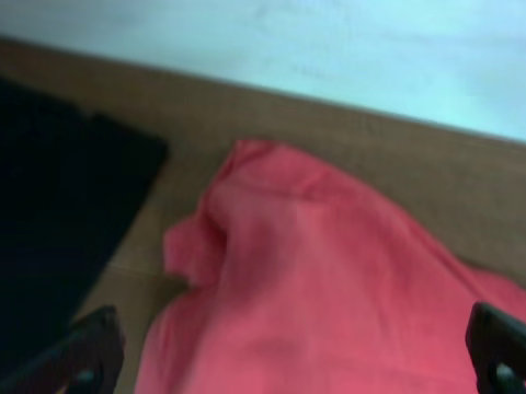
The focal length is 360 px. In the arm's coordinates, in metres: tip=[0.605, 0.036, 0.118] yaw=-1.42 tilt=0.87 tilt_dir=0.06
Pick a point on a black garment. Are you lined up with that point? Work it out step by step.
Black garment: at (52, 170)
Where the gripper would land, going straight down: (273, 337)
Offset right in the image ≈ -0.142 m
Offset up in the image ≈ 0.094 m
Image right, in the arm's axes = (cos(yaw), sin(yaw)) = (cos(-1.42), sin(-1.42)) = (0.150, -0.989)
Image up, in the arm's axes = (-sin(yaw), cos(yaw)) = (0.989, 0.150)
Move = offset right * image right + offset up * image up = -0.142 * (0.150, -0.989) + 0.094 * (0.989, 0.150) = (0.072, 0.155) m
Target = tip + move = (0.605, 0.036) + (0.072, 0.155) = (0.677, 0.191) m
Length of the move = sqrt(0.072^2 + 0.155^2) = 0.171 m
Lined up (within 0.02 m)? 0.171 >= 0.02, so no
